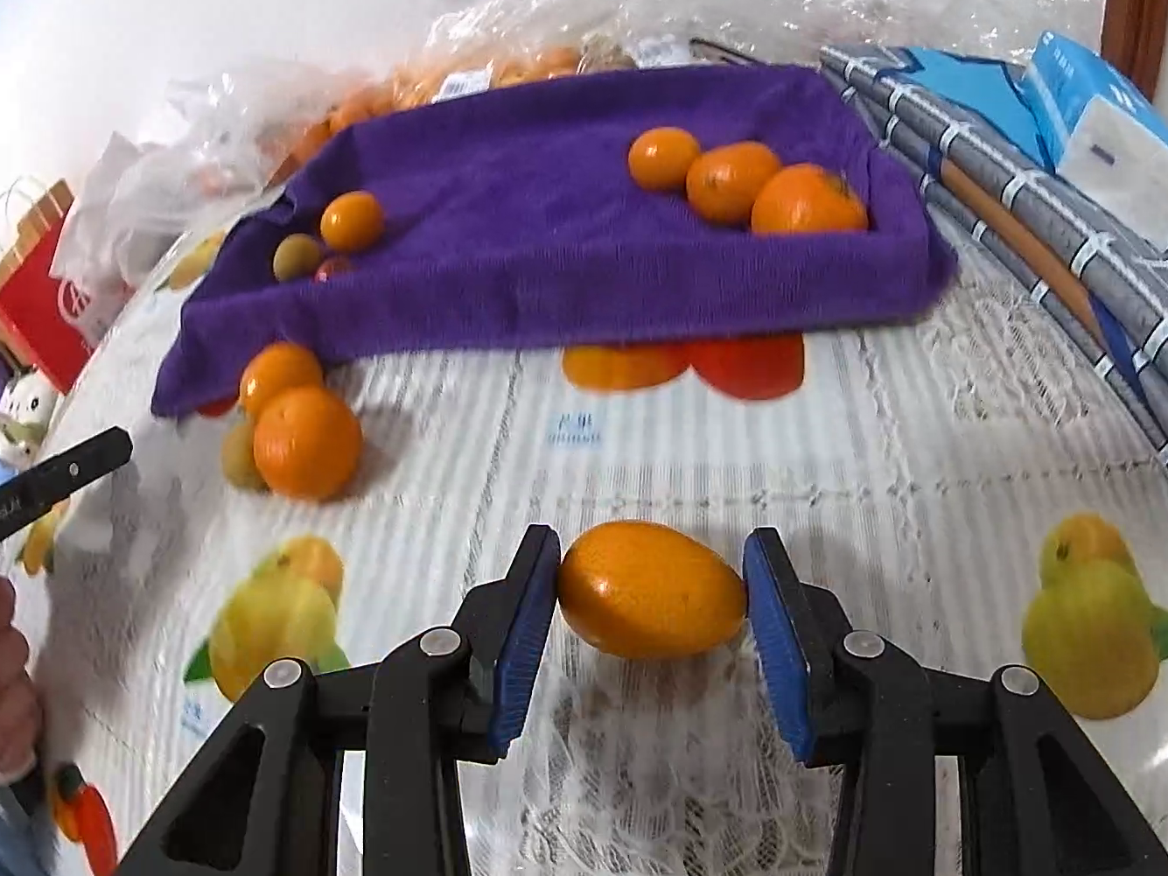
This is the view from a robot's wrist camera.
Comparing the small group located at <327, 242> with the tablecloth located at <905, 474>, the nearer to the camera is the tablecloth.
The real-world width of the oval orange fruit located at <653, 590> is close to 3.8 centimeters.
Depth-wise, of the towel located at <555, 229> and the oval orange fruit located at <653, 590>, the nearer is the oval orange fruit.
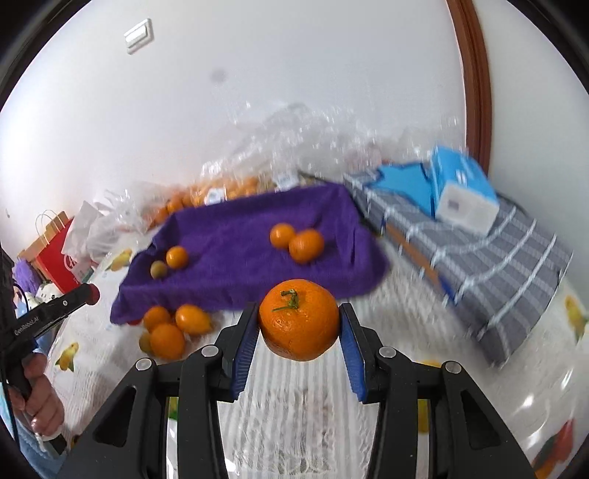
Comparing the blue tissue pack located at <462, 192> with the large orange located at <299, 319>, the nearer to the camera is the large orange.
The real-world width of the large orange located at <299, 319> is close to 3.9 centimeters.
